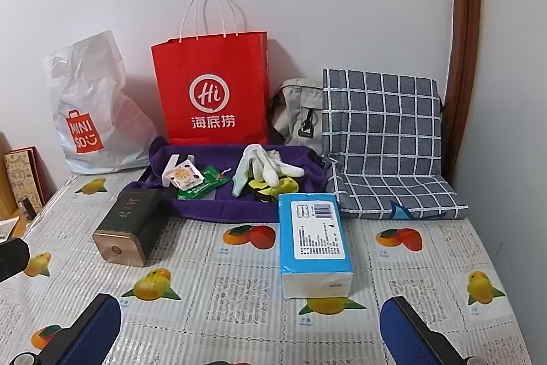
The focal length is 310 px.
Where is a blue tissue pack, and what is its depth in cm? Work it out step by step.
Pixel: (314, 252)
Edge pixels: (279, 246), (348, 245)
Size in the image = sqrt((348 - 279)^2 + (246 - 245)^2) = 69 px
True size: about 8.9 cm
Depth = focal length * true size / size in the image = 310 * 8.9 / 69 = 40.0 cm
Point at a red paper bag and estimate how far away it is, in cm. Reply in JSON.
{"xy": [212, 87], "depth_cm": 59.1}
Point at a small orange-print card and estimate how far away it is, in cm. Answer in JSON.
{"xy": [182, 176], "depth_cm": 57.3}
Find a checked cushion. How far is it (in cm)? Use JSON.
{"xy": [380, 134], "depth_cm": 55.8}
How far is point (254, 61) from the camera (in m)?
0.554
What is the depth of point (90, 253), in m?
0.471
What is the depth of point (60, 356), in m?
0.067
